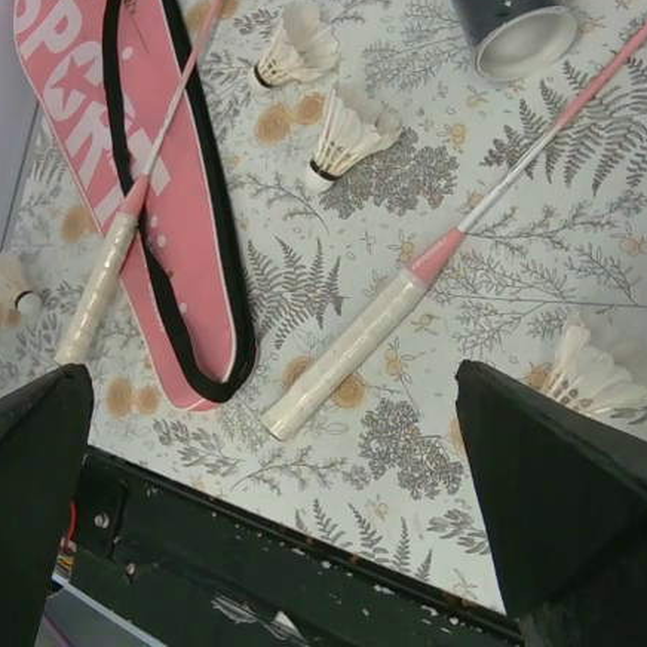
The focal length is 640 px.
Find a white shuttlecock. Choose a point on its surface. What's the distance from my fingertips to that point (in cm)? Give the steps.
Where the fingertips would meet: at (272, 377), depth ≈ 14.9 cm
White shuttlecock: at (303, 52), depth ≈ 55.4 cm
Ahead = object depth − fingertip depth = 55.4 − 14.9 = 40.5 cm
Right of the fingertips ≈ 2.4 cm
Down from the fingertips ≈ -23.0 cm
Straight-line distance = √(ahead² + right² + down²) = √(40.5² + 2.4² + (-23.0)²) = 46.6 cm
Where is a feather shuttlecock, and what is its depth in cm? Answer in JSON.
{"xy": [609, 376], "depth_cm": 34.7}
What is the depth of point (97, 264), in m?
0.645
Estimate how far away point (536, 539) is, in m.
0.104
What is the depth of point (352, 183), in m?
0.529
